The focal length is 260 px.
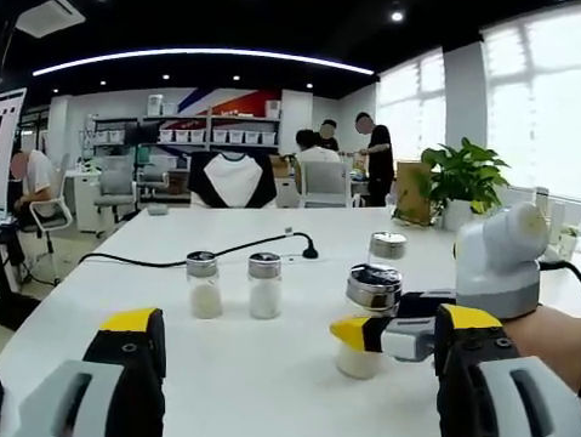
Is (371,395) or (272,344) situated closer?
(371,395)

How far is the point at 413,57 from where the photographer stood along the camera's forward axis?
110.50 inches

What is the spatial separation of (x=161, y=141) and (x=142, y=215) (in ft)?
14.097

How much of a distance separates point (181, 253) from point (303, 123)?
4842 mm

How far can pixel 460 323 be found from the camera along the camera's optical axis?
0.261 ft

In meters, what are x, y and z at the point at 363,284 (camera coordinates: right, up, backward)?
(0.061, -0.057, -0.206)

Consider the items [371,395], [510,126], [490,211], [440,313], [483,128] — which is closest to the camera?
[440,313]

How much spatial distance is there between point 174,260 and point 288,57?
3564mm

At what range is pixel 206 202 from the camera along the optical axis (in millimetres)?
1178

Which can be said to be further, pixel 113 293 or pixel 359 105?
pixel 359 105

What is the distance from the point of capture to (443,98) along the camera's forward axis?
2.467 meters

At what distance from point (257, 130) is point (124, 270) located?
4.757 metres

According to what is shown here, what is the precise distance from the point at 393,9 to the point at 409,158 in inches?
79.79

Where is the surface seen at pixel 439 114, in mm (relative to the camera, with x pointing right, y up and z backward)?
(1846, 1259, -2574)

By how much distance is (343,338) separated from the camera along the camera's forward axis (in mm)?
202

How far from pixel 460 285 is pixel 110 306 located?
427 millimetres

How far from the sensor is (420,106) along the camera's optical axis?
289.5 cm

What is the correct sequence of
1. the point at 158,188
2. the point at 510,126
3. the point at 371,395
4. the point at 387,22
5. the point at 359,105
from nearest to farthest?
the point at 371,395
the point at 510,126
the point at 387,22
the point at 158,188
the point at 359,105

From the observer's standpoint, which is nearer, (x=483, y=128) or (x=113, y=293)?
(x=113, y=293)

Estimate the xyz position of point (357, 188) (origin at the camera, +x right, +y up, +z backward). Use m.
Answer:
(0.727, 0.320, -2.705)

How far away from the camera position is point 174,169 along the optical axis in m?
4.375

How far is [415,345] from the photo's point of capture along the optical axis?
14.6 centimetres

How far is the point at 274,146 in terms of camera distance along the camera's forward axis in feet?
15.884
